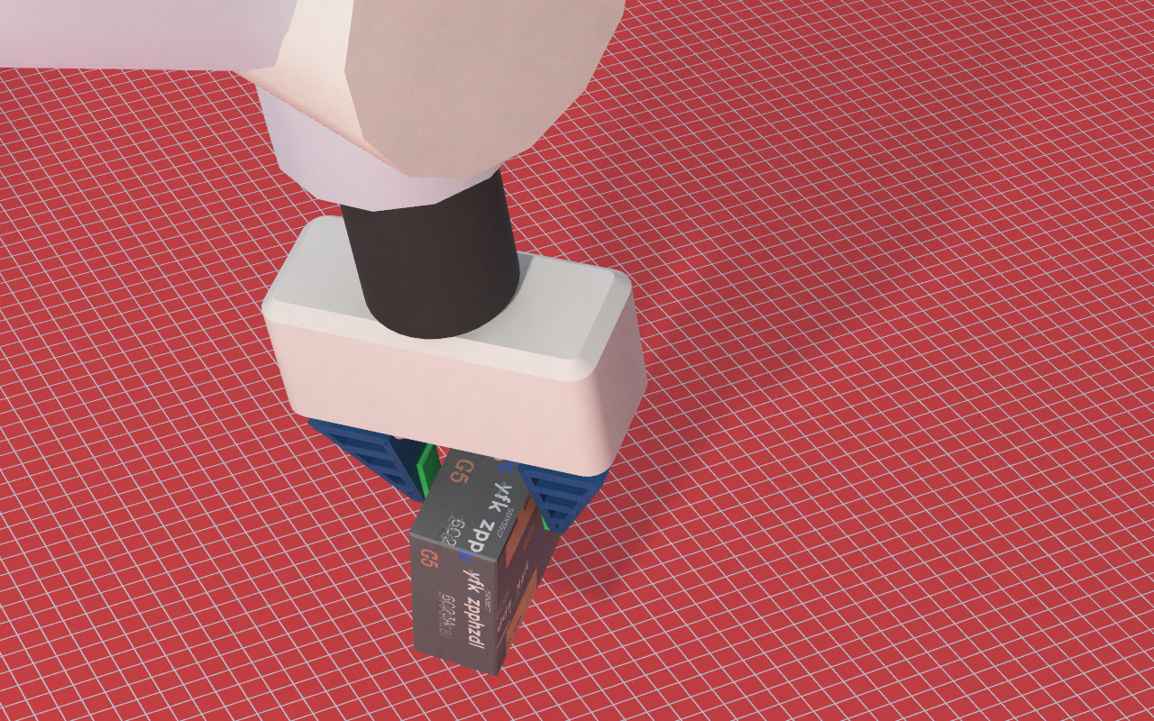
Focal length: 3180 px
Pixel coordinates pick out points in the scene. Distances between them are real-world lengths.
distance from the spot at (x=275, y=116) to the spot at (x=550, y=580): 358 mm
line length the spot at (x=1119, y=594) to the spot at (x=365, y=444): 324 mm
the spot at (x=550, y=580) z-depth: 1196 mm
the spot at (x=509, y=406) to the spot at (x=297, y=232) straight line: 446 mm
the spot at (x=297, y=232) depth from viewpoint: 1390 mm
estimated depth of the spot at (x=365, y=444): 1025 mm
